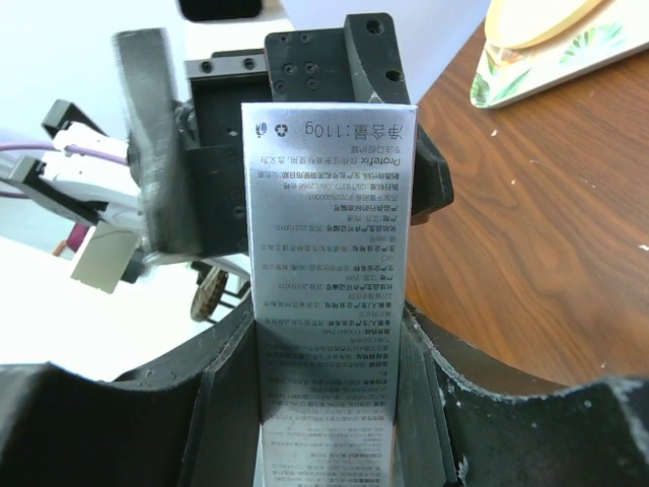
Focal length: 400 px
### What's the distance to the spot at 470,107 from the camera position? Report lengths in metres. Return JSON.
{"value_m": 0.528}

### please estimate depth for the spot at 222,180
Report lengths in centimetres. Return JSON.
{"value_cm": 17.0}

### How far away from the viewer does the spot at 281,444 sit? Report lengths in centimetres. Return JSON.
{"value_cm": 12.3}

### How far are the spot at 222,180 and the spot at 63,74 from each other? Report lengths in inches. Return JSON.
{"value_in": 22.4}

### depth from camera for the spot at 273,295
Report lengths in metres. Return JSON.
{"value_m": 0.109}

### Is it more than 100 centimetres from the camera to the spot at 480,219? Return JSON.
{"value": false}

